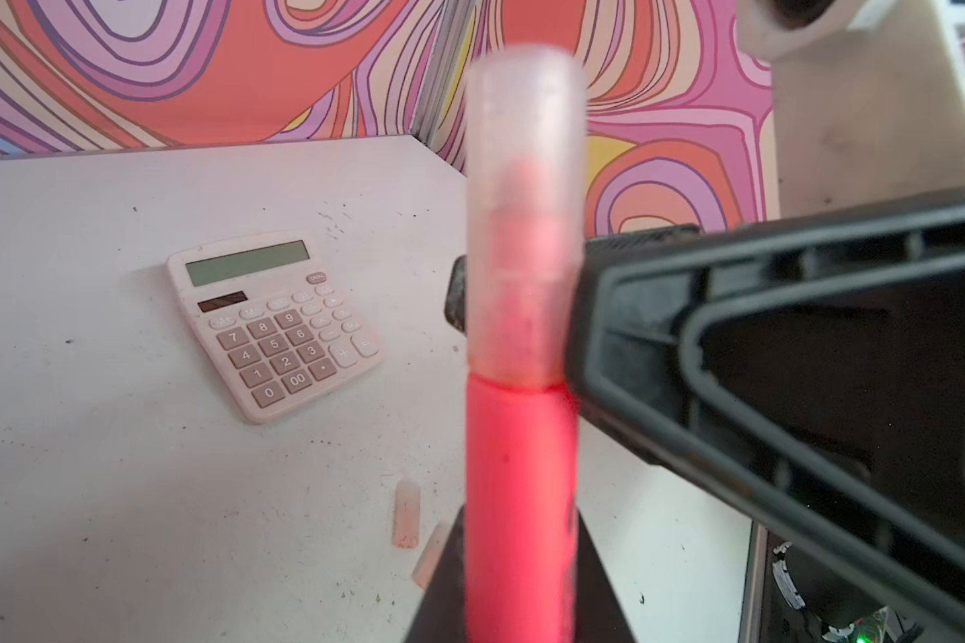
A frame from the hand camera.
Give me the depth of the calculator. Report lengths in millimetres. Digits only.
359

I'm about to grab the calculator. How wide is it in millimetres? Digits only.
119

